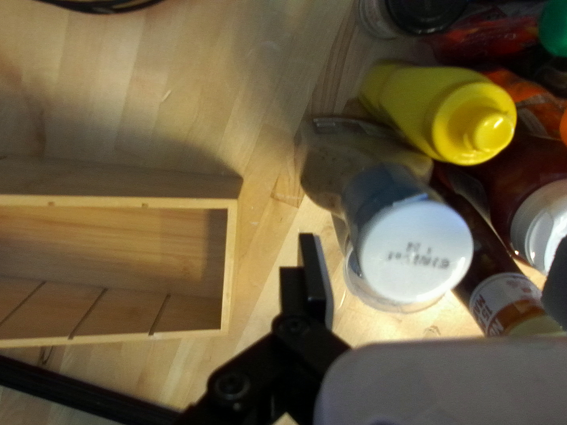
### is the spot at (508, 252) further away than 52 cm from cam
No.

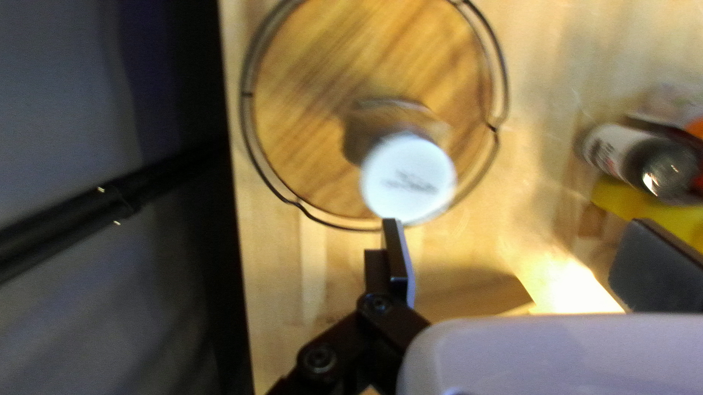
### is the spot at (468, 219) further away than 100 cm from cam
No.

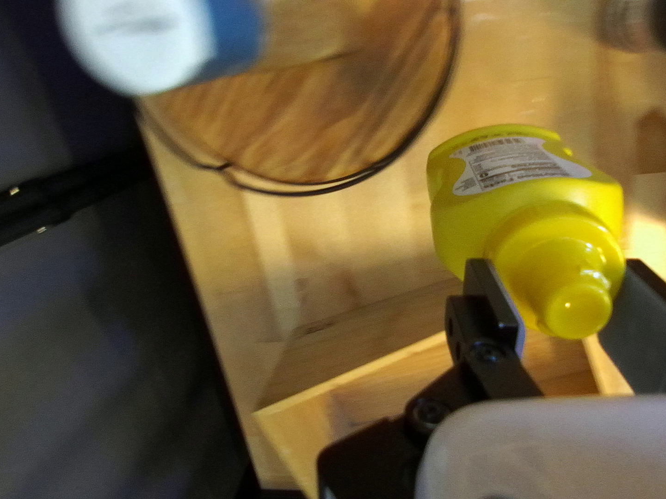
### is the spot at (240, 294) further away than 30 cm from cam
Yes.

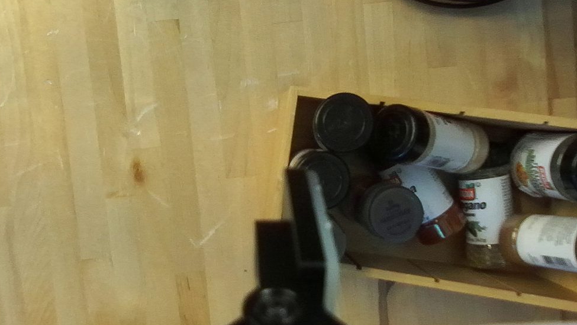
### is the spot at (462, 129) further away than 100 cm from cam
No.

